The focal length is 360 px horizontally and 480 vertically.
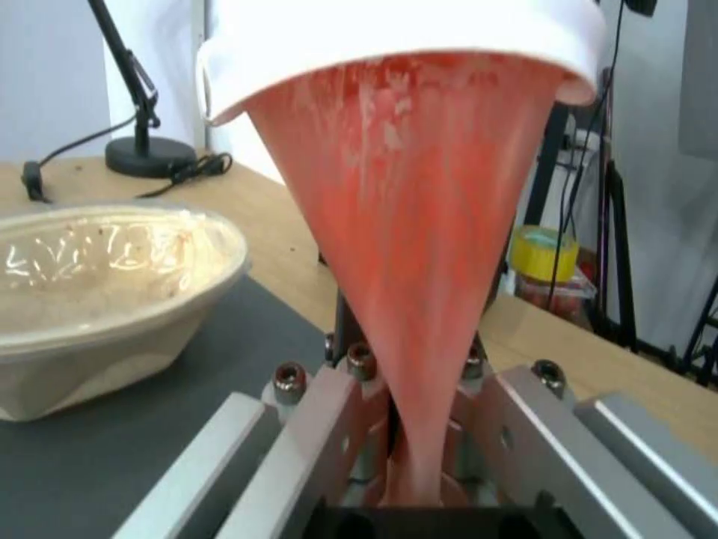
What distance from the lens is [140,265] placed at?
29.4cm

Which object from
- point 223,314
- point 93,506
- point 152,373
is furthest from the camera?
point 223,314

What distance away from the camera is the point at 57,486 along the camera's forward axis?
181 mm

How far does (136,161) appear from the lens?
1.923ft

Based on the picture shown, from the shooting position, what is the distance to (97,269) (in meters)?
0.29

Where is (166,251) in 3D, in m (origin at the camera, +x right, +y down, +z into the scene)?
(-0.156, -0.011, 0.294)

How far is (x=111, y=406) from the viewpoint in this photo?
21.9 centimetres

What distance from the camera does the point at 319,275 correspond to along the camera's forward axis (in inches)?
15.07

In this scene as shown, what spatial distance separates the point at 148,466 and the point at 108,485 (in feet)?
0.06

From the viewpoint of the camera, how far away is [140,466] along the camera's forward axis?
196 mm

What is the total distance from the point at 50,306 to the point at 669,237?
8.788 ft

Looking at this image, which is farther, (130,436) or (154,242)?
(154,242)

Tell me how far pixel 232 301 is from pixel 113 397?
110 millimetres

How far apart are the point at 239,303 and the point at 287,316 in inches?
1.67

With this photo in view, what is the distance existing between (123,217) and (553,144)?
1.02 m

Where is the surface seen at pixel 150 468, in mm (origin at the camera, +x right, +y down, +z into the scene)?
(-113, 81, 197)

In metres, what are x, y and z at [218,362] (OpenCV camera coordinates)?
(-0.100, 0.049, 0.260)

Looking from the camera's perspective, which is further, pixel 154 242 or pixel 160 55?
pixel 160 55

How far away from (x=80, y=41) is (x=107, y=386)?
1011 millimetres

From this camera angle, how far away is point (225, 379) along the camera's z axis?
250mm

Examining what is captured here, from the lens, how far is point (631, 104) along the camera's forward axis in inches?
81.89

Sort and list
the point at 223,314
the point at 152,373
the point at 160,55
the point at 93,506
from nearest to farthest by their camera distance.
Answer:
the point at 93,506
the point at 152,373
the point at 223,314
the point at 160,55

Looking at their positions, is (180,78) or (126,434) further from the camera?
(180,78)
